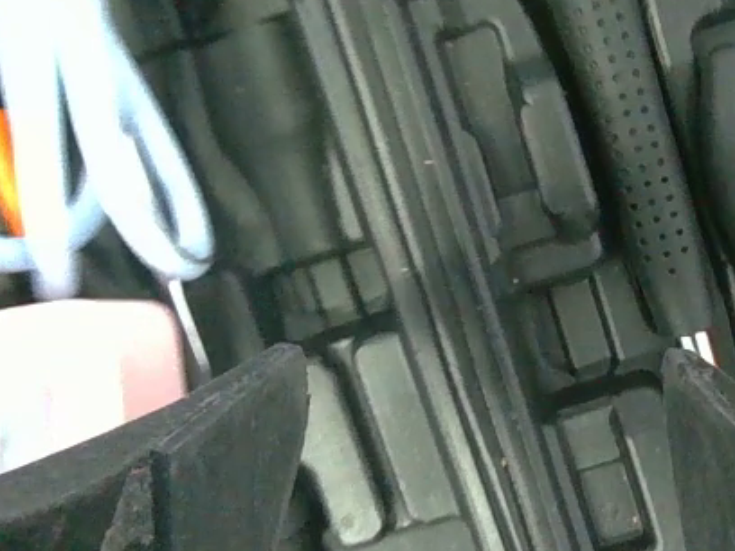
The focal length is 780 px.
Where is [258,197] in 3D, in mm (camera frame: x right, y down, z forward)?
(-29, -22, 225)

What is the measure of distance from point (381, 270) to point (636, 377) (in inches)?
3.04

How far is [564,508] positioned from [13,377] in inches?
5.31

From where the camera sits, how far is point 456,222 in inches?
7.64

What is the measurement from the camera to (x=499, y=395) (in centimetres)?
20.1

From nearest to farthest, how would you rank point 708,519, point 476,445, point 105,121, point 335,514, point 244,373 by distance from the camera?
1. point 708,519
2. point 244,373
3. point 105,121
4. point 476,445
5. point 335,514

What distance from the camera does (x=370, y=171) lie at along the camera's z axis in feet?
0.64

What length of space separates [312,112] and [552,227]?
2.85 inches

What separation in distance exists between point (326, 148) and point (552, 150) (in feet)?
0.20

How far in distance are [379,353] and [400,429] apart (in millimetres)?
22

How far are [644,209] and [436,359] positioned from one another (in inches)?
2.60

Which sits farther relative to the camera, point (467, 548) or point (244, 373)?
point (467, 548)

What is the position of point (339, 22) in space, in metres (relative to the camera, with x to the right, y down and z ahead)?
(-0.006, -0.062, 0.193)

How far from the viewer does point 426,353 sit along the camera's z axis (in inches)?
8.05

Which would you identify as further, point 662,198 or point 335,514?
point 335,514

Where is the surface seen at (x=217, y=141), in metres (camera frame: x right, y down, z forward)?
(-0.040, -0.037, 0.224)

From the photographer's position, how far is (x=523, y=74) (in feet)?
0.63

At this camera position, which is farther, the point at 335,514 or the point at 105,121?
the point at 335,514

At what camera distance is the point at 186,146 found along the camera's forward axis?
225 millimetres

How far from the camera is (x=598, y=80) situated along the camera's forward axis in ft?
0.62

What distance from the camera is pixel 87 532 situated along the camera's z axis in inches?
3.18

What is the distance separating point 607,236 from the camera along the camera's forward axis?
206 millimetres

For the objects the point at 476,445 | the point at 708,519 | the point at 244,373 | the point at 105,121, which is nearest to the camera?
the point at 708,519
